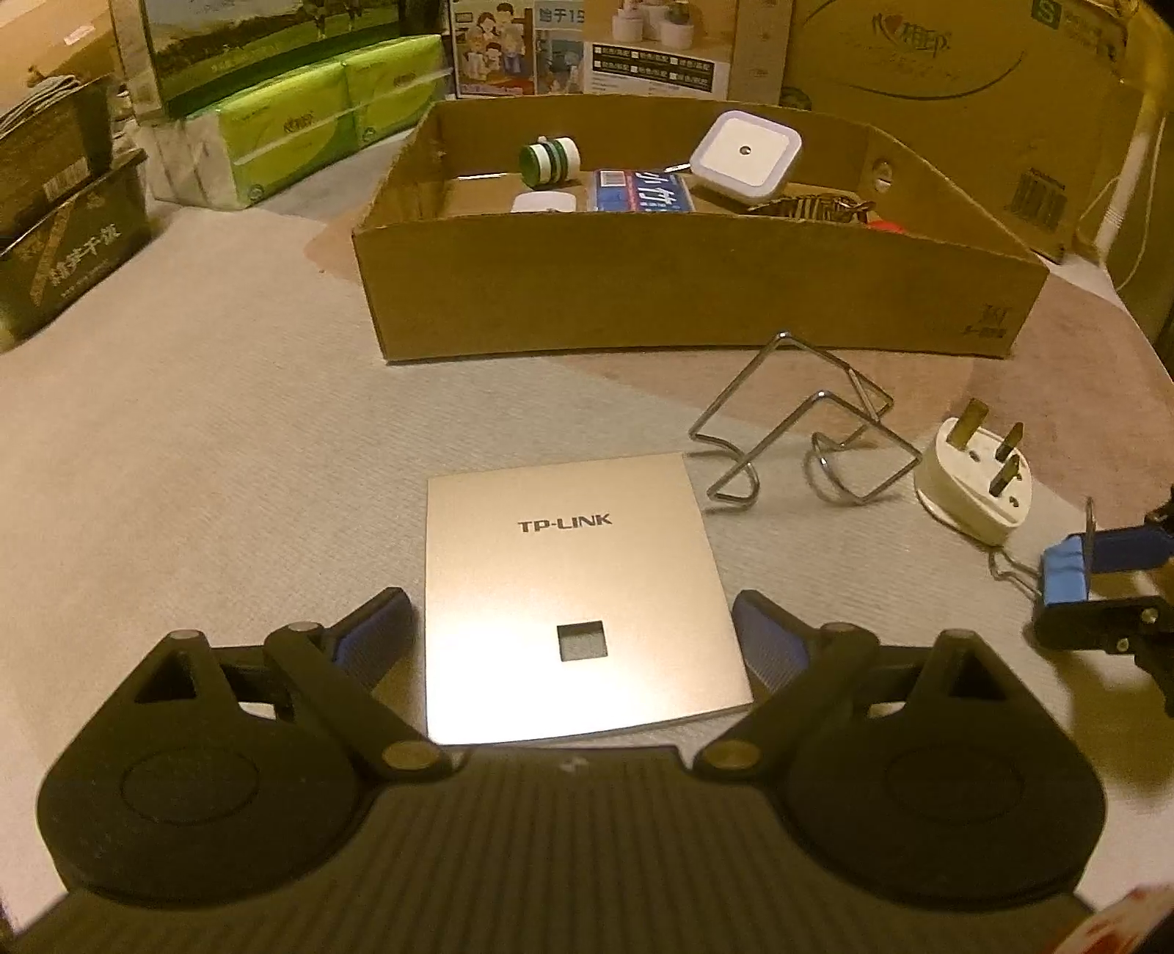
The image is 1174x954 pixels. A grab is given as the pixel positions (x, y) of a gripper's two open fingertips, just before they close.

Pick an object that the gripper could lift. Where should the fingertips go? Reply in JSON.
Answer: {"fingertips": [[940, 407], [1016, 573]]}

